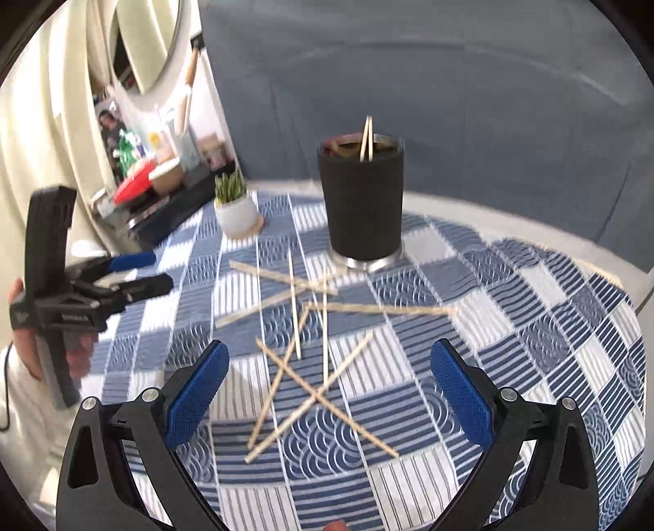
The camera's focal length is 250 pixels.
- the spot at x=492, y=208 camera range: 40.2 cm
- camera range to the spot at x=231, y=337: 29.7 cm
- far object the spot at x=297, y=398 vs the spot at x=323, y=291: The spot at x=323, y=291
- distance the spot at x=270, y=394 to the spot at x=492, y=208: 48.7 cm
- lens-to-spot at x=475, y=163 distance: 36.4 cm
